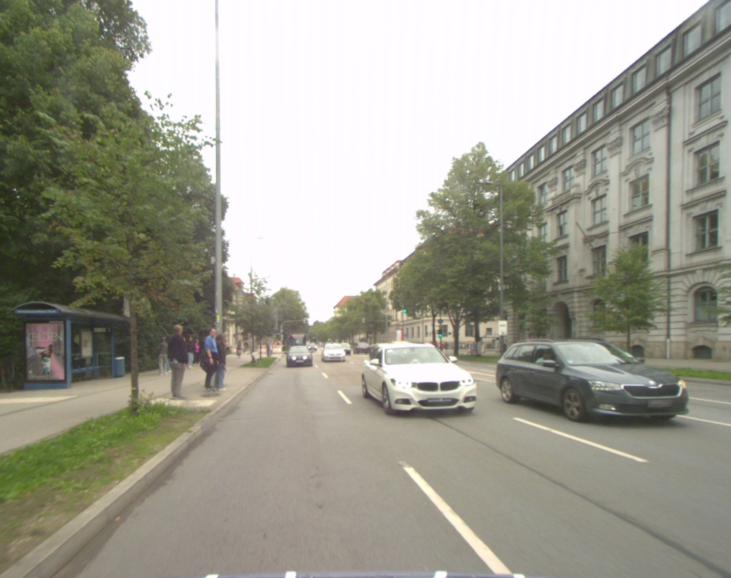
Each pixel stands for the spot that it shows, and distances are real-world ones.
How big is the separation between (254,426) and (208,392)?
390 cm

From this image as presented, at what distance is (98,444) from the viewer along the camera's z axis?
5740 millimetres

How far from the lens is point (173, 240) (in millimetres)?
7105

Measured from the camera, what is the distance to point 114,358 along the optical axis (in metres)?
19.4

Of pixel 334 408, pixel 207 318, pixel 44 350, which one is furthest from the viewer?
pixel 207 318

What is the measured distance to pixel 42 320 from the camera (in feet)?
39.1

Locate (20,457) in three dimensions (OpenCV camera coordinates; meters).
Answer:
(-4.43, 2.12, 4.82)

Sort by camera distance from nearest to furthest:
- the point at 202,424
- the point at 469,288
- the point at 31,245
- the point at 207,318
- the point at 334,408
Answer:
the point at 202,424, the point at 334,408, the point at 31,245, the point at 207,318, the point at 469,288

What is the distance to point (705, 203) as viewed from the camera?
108 ft

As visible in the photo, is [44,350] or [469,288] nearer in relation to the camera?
[44,350]

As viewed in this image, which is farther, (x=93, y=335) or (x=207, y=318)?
(x=207, y=318)

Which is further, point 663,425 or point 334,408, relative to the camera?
point 334,408

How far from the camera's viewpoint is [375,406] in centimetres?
1010

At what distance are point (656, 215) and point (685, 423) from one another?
32730 mm

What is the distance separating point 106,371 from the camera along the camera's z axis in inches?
689

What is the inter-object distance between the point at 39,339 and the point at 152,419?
7.50m

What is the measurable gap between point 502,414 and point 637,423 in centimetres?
206

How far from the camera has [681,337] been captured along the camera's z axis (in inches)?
1312

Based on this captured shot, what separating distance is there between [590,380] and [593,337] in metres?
36.5

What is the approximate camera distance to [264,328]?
28.0 metres

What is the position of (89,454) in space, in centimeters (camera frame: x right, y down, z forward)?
(-360, 213, 505)

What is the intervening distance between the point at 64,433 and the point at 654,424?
374 inches

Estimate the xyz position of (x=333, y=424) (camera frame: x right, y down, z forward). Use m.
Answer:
(-0.64, 2.51, 8.02)
